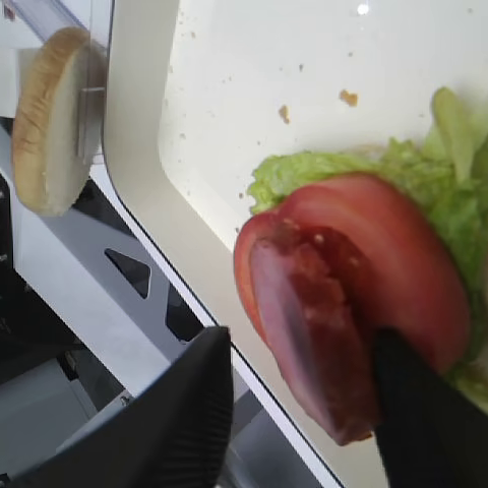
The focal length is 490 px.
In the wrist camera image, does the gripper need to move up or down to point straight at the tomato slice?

up

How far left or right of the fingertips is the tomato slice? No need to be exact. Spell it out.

two centimetres right

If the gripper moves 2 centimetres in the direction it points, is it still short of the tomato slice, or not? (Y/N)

N

